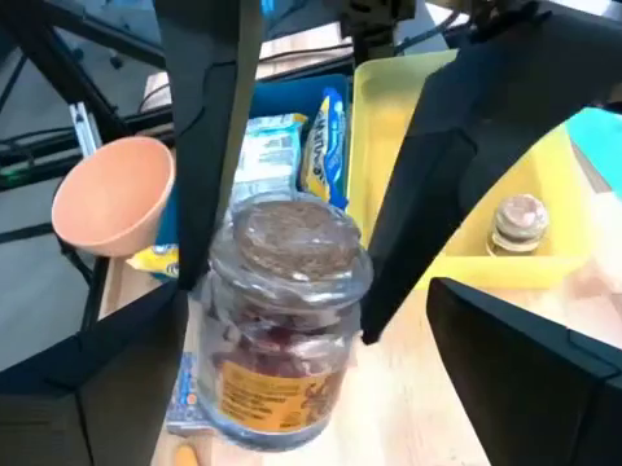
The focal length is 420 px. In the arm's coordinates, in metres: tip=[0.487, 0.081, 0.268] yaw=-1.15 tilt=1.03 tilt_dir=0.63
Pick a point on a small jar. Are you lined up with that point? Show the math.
Small jar: pixel (289, 276)
Spot straight below the gripper: (318, 301)
Offset right in the picture ≈ 0.001 m
Offset up in the picture ≈ -0.008 m (measured in the arm's xy plane; from this camera angle, the point appears above the landing spot)
Picture right, in the arm's axes = (cos(yaw), sin(yaw)) = (cos(-1.15), sin(-1.15)) = (0.408, -0.913)
Picture up, in the arm's axes = (-sin(yaw), cos(yaw)) = (0.913, 0.408)
Move = offset right × picture right + offset up × picture up = 0.001 × (0.408, -0.913) + (-0.008) × (0.913, 0.408) = (-0.007, -0.004) m
Target = tip + move = (0.487, 0.081) + (-0.007, -0.004) = (0.480, 0.077) m
Distance to move = √((-0.007)² + (-0.004)²) = 0.008 m
Lined up (within 0.02 m)? 0.008 < 0.02, so yes
